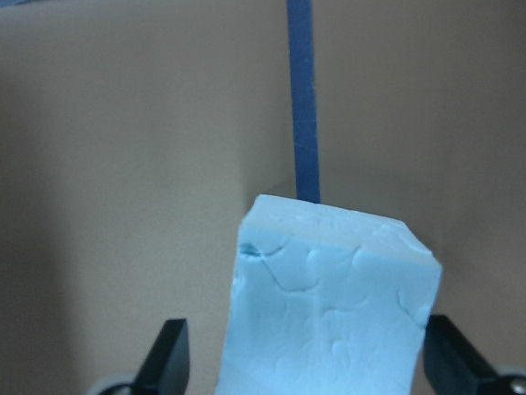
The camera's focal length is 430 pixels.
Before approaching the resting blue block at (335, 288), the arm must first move 0.6 centimeters right and 3.1 centimeters up.
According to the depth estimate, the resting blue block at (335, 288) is 12.1 centimeters from the camera.
